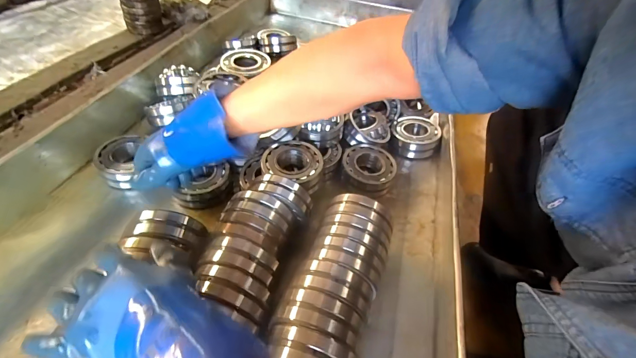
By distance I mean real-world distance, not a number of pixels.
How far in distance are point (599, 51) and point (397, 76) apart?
16.2 cm

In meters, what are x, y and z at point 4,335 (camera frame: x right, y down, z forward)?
(-0.424, 0.212, 0.406)

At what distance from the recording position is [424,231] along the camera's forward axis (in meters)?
0.569

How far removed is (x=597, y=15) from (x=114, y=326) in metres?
0.426

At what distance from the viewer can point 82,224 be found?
1.762 feet

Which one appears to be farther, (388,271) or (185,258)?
(388,271)

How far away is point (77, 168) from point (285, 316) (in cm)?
56.3

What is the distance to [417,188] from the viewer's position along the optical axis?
0.663m

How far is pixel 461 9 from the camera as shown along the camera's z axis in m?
0.245

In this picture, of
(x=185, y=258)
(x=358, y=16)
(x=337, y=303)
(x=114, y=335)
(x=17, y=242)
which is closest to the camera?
(x=114, y=335)

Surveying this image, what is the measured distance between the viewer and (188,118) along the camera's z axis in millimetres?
397

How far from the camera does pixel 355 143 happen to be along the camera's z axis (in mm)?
691

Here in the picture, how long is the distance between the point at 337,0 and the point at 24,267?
127.5cm

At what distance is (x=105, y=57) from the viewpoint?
3.179 feet

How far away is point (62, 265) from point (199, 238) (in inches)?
9.66

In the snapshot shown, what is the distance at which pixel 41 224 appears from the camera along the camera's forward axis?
20.41 inches

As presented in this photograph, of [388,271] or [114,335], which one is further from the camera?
[388,271]

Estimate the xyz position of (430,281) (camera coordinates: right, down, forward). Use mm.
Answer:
(190, 174, 508)

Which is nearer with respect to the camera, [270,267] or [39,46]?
[270,267]

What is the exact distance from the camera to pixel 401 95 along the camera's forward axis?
12.80 inches

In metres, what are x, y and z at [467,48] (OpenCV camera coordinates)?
(0.119, -0.104, 0.239)

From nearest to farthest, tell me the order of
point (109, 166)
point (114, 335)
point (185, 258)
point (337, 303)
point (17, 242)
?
point (114, 335), point (337, 303), point (185, 258), point (17, 242), point (109, 166)

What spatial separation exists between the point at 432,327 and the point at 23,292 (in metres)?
0.614
